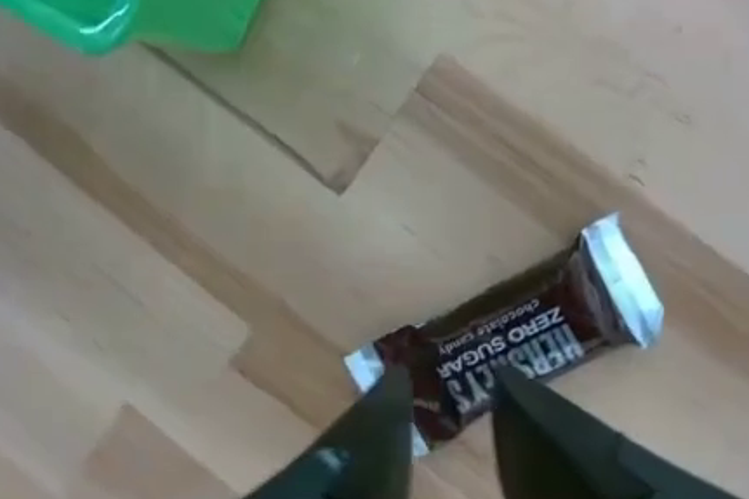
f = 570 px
Figure out the distance from the fingertips to the green bin located at (195,19). Round it. Reply in plain English.
Distance from the claw tips to the green bin located at (195,19) is estimated at 9cm.
